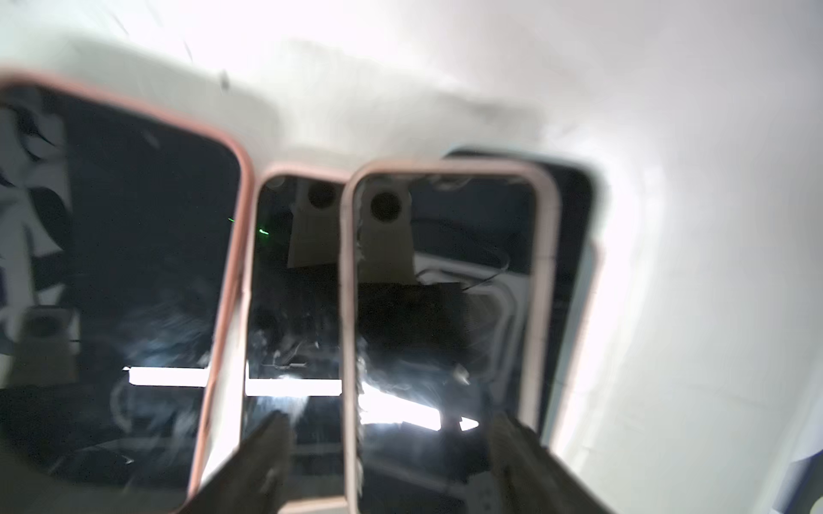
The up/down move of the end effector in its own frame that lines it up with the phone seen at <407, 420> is 20mm down.
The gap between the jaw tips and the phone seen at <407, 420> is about 25mm.
